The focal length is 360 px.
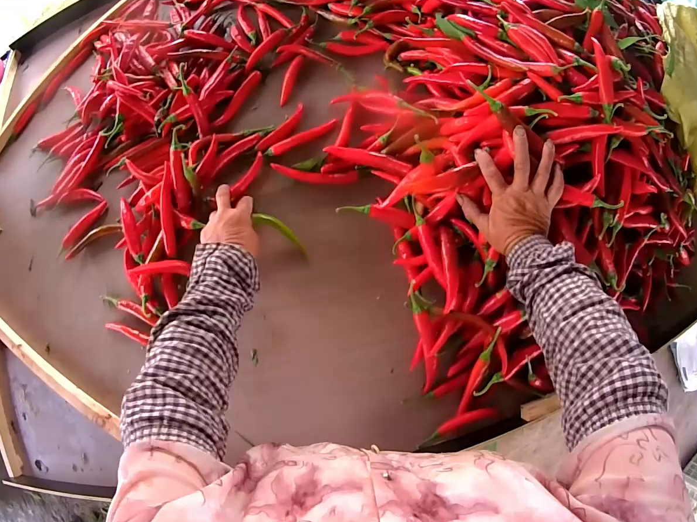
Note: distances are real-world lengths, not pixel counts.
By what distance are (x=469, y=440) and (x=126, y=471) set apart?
0.47m

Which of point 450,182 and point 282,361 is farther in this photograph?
point 282,361

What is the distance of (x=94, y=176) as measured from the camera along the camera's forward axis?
1.719ft

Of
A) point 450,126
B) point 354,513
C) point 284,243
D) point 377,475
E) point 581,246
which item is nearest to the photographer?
point 354,513

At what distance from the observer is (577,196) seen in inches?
15.22

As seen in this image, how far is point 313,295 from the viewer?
0.52 meters

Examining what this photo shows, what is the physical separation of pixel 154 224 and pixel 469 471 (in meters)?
0.53

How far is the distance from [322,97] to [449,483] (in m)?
0.57

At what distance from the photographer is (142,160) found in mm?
538

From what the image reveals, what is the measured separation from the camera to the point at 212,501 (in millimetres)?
199

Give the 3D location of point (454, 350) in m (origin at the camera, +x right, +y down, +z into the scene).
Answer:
(0.155, 0.130, 0.499)

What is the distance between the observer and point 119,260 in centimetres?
50.2

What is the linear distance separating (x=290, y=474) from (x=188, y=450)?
8.5 centimetres

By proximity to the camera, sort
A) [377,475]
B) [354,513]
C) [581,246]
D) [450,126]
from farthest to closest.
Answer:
1. [450,126]
2. [581,246]
3. [377,475]
4. [354,513]

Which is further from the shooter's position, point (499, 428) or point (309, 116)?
point (309, 116)

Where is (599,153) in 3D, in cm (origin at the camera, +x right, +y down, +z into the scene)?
(35.0, -14.5, 39.7)

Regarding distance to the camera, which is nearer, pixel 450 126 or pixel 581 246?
pixel 581 246

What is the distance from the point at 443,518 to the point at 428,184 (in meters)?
0.37

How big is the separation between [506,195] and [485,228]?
0.170ft

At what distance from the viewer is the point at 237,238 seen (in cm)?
44.4

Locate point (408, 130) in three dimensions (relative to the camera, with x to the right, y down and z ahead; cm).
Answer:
(9.2, -19.6, 51.4)

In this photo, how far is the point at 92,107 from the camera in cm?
51.2

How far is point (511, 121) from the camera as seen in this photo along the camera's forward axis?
1.298ft
